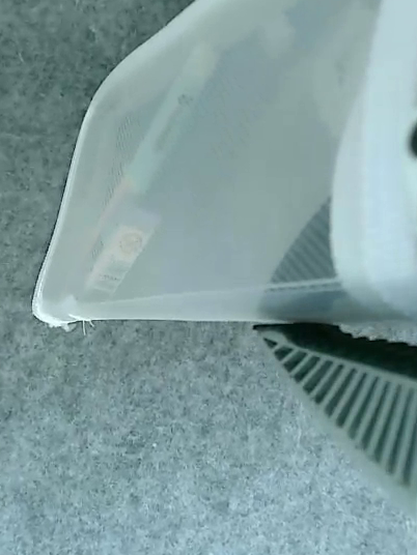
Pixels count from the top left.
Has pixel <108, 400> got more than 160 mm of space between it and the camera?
yes
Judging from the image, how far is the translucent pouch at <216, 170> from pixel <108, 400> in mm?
148
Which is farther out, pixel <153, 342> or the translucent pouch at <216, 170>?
pixel <153, 342>
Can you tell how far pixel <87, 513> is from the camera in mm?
259
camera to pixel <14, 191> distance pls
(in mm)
272
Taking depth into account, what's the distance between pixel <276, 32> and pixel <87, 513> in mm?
256
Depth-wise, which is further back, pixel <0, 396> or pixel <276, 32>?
pixel <0, 396>
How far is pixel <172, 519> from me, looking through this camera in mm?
260
